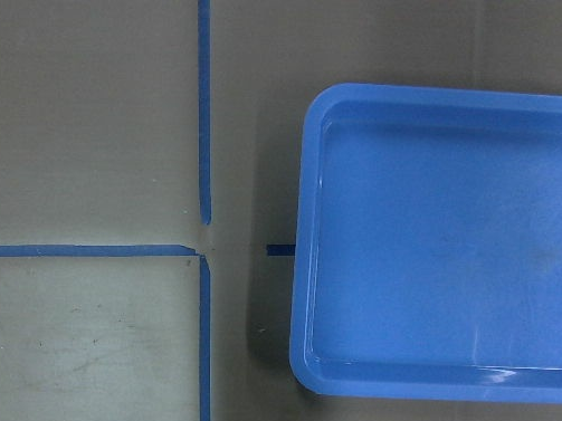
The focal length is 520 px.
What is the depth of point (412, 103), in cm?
42.9
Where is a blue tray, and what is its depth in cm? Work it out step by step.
Pixel: (432, 293)
Edges: (430, 398), (444, 90)
Apparent span = √((444 − 430)² + (398 − 90)²) = 308 px
Real span ≈ 26.5 cm
Distance from the camera = focal length × real span ÷ apparent span = 520 × 26.5 ÷ 308 = 44.7 cm
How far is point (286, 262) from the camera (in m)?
0.473
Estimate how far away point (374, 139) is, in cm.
46.1
